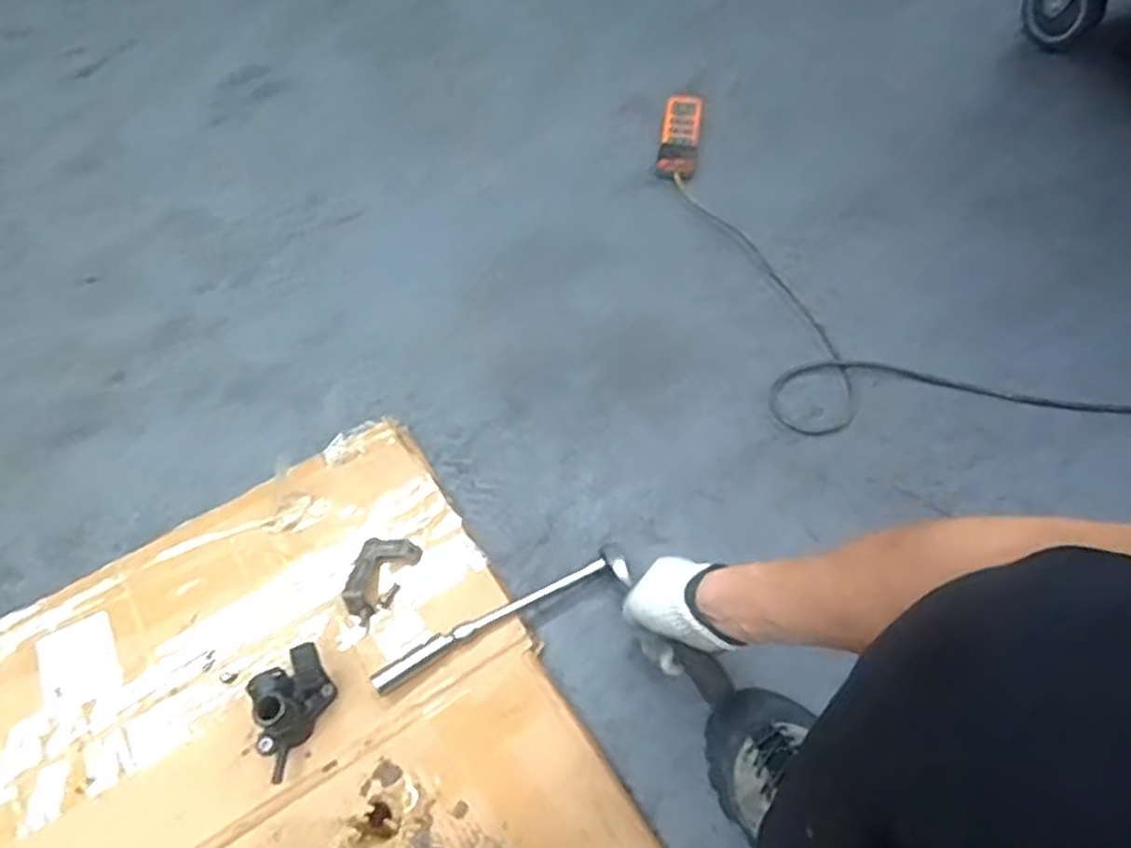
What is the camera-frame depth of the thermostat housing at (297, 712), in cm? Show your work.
Edges: (311, 642), (272, 783)
Physical span across the view: about 12.8 cm
Span in the image = sqrt((311 - 272)^2 + (783 - 642)^2) = 146 px
Focal length: about 750 px
Depth = focal length * physical span / span in the image = 750 * 12.8 / 146 = 65.8 cm
